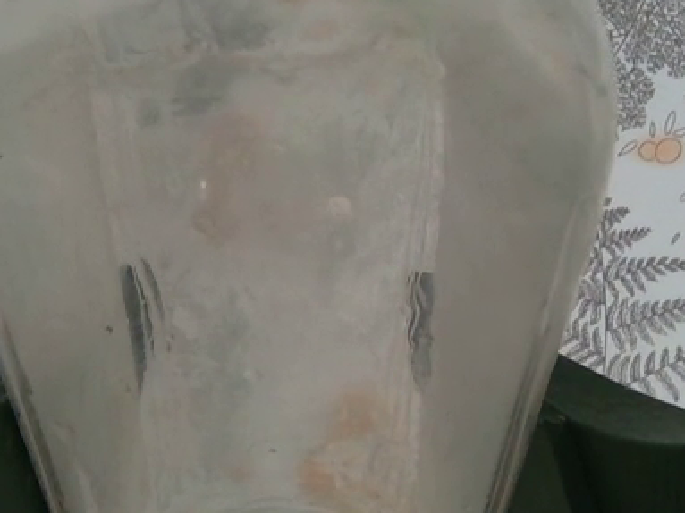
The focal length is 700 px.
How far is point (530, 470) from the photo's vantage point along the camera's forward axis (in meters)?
0.082

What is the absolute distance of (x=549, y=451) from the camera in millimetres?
79

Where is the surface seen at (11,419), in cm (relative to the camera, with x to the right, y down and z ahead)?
(-3.8, 1.9, 7.8)

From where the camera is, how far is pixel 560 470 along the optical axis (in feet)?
0.254

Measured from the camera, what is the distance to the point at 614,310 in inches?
12.63

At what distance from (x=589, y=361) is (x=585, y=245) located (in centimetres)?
5.1

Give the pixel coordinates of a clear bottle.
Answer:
(262, 213)

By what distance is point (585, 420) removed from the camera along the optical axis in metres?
0.076

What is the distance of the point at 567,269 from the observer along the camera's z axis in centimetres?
32.8

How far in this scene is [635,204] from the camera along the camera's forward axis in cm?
31.7

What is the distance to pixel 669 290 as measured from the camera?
1.025ft

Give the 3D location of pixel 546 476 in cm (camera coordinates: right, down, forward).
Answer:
(2.2, 2.3, 8.0)
